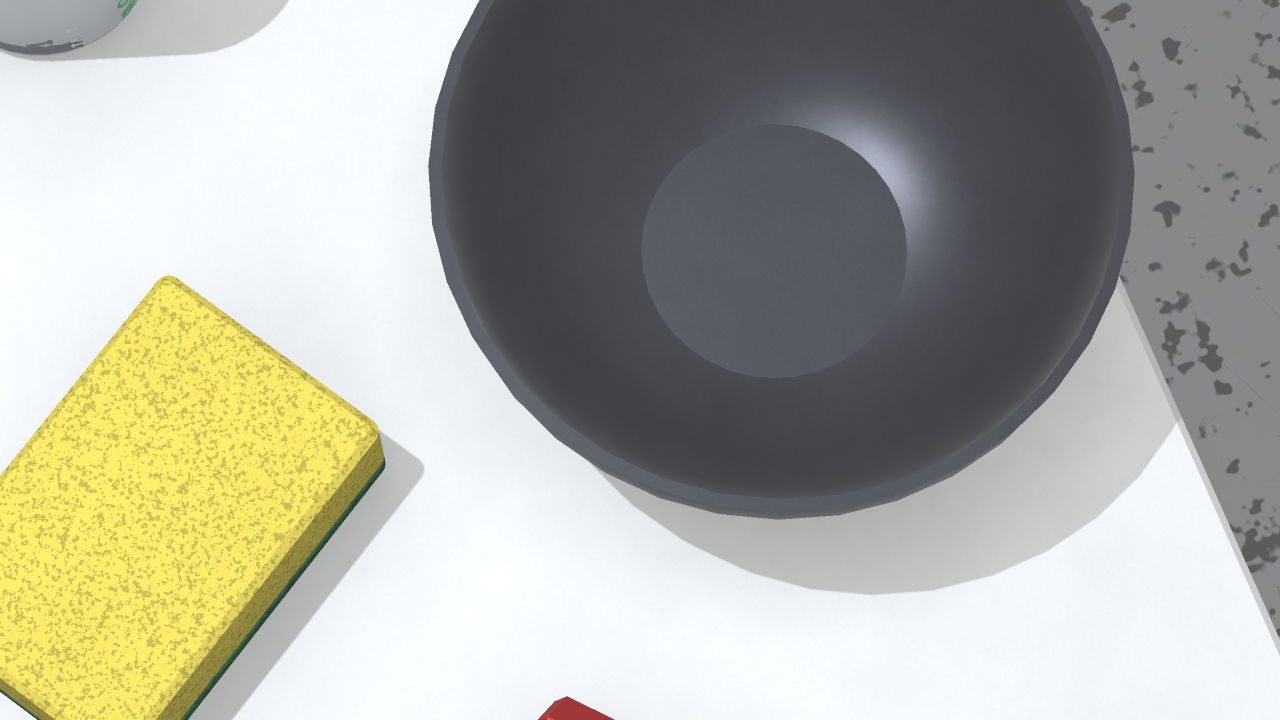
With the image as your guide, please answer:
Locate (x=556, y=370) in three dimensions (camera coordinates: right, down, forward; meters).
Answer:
(-0.019, 0.002, 1.091)

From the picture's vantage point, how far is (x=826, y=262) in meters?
1.121

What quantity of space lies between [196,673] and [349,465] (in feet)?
0.194

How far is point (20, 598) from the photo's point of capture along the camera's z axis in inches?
42.10

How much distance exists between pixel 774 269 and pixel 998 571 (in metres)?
0.090

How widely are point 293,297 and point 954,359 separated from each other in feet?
0.520

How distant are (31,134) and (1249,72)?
34.36 inches

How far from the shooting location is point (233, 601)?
3.508 ft

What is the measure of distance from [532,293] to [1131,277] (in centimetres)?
81.7

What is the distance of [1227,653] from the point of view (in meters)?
1.098

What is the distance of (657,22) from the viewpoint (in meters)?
1.120

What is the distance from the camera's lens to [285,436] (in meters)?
1.080

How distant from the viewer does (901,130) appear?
44.37 inches

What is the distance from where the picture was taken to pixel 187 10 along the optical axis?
114.3cm

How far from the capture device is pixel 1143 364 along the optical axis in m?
1.118

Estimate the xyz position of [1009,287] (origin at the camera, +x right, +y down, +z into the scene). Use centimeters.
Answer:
(8.7, -1.7, 110.4)

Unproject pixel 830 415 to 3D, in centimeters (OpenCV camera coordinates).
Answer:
(4.5, 1.3, 110.7)

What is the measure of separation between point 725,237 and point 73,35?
0.164 meters

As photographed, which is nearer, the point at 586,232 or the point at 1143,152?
the point at 586,232
